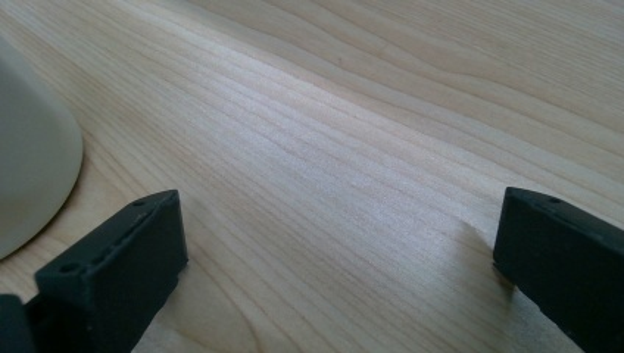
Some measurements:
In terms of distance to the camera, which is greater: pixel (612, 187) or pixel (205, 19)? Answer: Pixel (205, 19)
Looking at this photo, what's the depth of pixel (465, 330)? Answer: 3.5 in
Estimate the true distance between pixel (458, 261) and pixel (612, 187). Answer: 2.5 in
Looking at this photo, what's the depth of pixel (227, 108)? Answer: 4.8 in
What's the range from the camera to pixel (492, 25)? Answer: 5.7 in
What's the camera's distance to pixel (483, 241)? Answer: 3.9 in
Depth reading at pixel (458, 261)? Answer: 3.8 in
